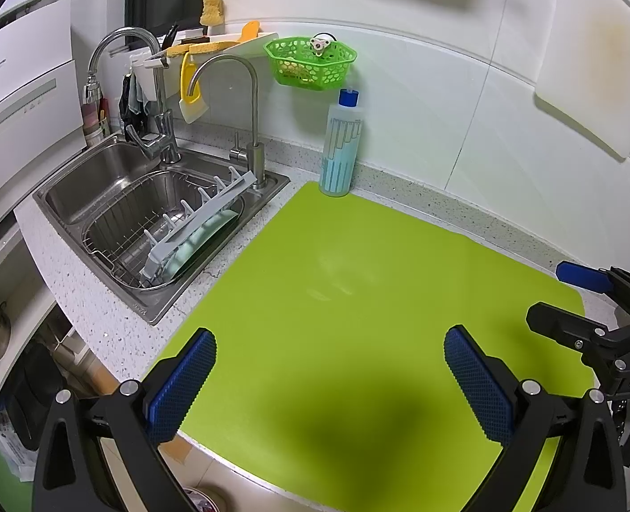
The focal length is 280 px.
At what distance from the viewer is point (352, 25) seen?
1.143ft

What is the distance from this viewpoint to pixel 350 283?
0.398m

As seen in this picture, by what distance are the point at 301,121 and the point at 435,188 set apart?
12.18 inches

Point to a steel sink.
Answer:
(105,196)

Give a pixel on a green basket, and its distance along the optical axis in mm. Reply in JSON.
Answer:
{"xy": [310, 67], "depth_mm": 348}

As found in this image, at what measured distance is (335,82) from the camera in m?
0.388

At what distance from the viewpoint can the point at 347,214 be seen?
1.649 ft

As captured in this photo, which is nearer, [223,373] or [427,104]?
[223,373]

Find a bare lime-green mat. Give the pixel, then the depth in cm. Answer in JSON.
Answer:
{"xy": [351, 303], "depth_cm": 37.4}

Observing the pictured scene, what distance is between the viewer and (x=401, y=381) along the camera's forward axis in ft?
0.989

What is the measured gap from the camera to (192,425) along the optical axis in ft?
0.794

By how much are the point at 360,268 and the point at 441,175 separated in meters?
0.250

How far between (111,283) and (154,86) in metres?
0.455

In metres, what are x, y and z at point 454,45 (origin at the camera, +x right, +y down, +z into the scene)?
(0.220, -0.341, 0.302)

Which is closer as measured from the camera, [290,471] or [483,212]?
[290,471]

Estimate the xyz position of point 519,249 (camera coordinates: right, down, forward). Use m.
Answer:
(0.433, -0.013, 0.466)

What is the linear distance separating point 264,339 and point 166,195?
1.561ft

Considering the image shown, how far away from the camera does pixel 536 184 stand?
0.377 meters

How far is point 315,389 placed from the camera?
29.0cm

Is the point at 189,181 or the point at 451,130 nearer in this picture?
the point at 451,130

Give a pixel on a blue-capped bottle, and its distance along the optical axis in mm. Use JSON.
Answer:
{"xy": [342, 147], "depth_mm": 458}

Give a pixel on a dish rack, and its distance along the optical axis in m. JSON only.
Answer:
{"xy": [188, 225], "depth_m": 0.329}
